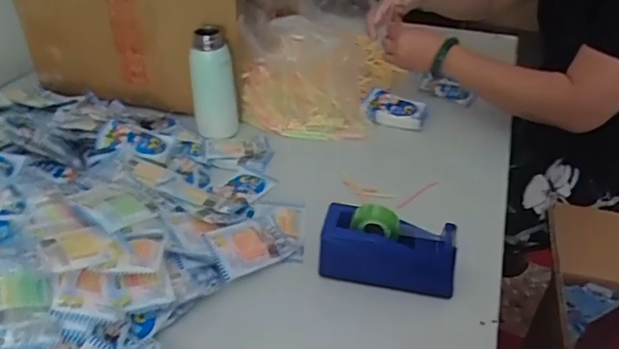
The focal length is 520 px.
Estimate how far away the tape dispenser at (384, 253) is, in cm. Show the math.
Opposite edges: (320, 238), (455, 262)
True span ≈ 15.1 cm
Apparent span = √((455 - 320)² + (262 - 238)²) = 137 px
Distance = focal length · true span / apparent span = 520 · 15.1 / 137 = 57.3 cm
